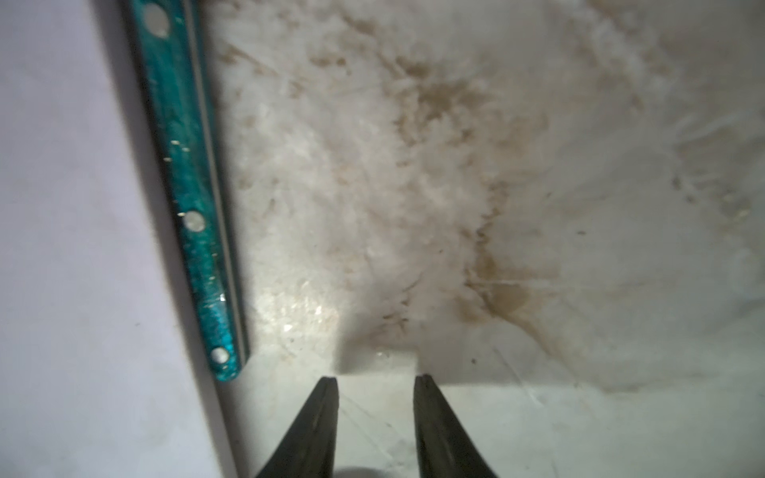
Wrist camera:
<question>The teal handle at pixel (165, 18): lateral and vertical shift needed to align the TCP?
1) 5.2 cm to the right, 10.3 cm up 2) 5.2 cm to the left, 10.3 cm up 3) 5.2 cm to the right, 10.3 cm down 4) 5.2 cm to the left, 10.3 cm down</question>
<answer>2) 5.2 cm to the left, 10.3 cm up</answer>
<question>How far ahead of your fingertips is the teal handle, counting only the way the gripper faces?</question>
<answer>1.8 cm.</answer>
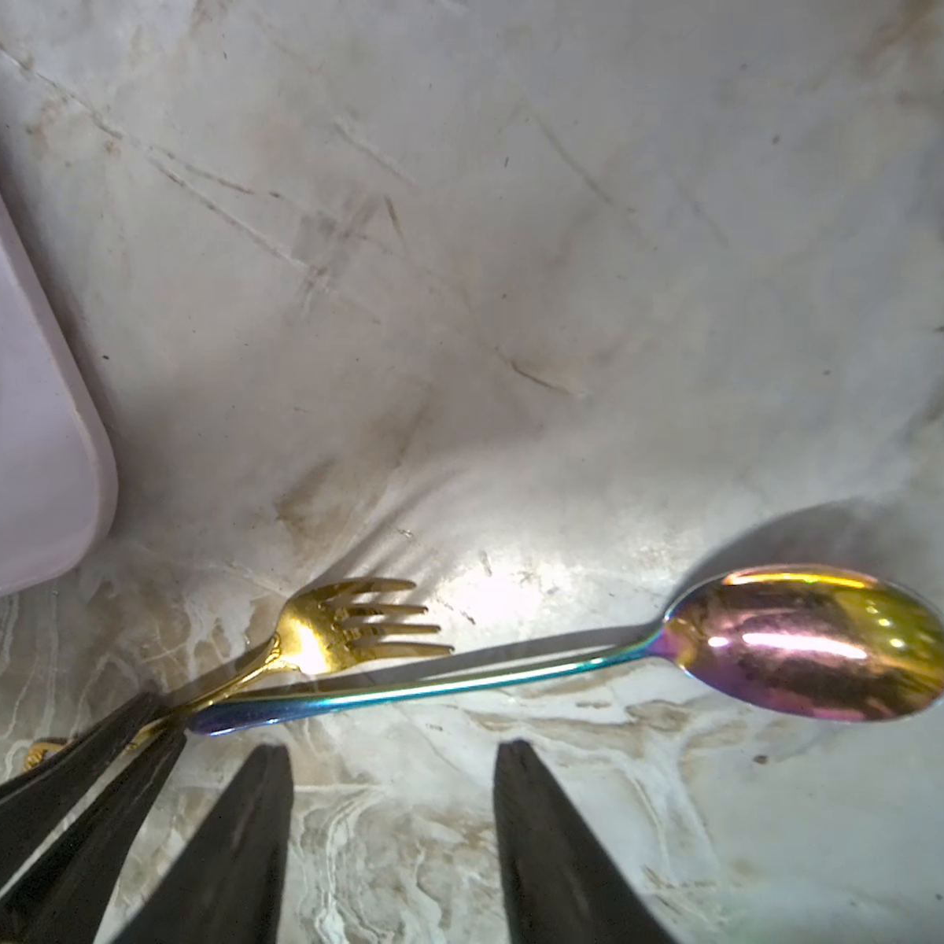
<question>The iridescent spoon: lateral and vertical shift needed to align the TCP?
1) 9.1 cm to the left, 0.4 cm up 2) 9.1 cm to the right, 0.4 cm up</question>
<answer>2) 9.1 cm to the right, 0.4 cm up</answer>
<question>How far ahead of your fingertips is the iridescent spoon, counting only the way the gripper faces?
1) 1.4 cm 2) 2.7 cm</question>
<answer>2) 2.7 cm</answer>
